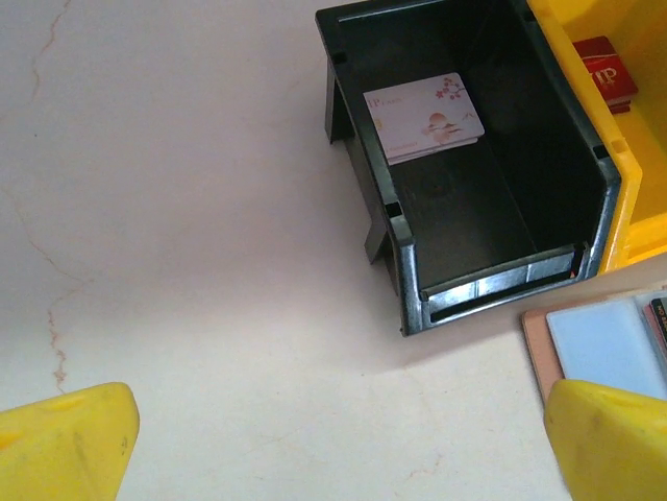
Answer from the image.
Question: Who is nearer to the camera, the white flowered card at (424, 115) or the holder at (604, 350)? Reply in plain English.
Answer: For the white flowered card at (424, 115) versus the holder at (604, 350), closer to the camera is the holder.

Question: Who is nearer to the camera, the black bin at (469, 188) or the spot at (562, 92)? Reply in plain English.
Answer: For the black bin at (469, 188) versus the spot at (562, 92), closer to the camera is the spot at (562, 92).

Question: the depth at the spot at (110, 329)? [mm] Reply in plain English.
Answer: The spot at (110, 329) is at a depth of 248 mm.

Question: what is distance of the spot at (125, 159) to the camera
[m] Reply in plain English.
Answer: The spot at (125, 159) appears at a camera distance of 0.280 m.

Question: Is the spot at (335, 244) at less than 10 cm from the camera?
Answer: No.

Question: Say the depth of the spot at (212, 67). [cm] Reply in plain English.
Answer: From the lens, the spot at (212, 67) is about 30.3 cm away.

